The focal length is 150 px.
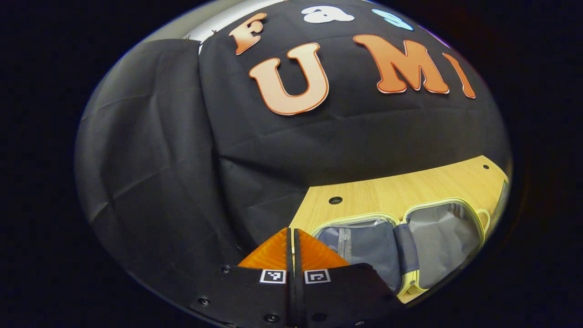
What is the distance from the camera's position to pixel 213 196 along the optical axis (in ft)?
1.93

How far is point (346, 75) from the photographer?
1.321 ft

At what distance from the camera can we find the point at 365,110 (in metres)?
0.44

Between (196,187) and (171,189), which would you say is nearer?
(171,189)

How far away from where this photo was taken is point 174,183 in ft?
1.43

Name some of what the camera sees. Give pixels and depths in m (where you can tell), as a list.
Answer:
- wooden table [410, 191]: 0.405 m
- suitcase [401, 248]

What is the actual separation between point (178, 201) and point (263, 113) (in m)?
0.55

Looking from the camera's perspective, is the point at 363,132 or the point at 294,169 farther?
the point at 294,169

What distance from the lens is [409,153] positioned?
1.505 ft

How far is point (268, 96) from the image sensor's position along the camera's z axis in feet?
1.76

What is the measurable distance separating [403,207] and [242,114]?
30.14 inches

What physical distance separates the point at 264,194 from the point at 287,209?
142mm

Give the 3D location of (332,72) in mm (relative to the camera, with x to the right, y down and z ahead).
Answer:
(153, -393, 413)

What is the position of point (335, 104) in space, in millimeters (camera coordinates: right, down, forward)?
(165, -257, 473)

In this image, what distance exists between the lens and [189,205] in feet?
1.55

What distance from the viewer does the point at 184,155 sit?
0.50 meters

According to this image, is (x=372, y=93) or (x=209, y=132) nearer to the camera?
(x=372, y=93)

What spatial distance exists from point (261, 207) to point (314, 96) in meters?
0.62
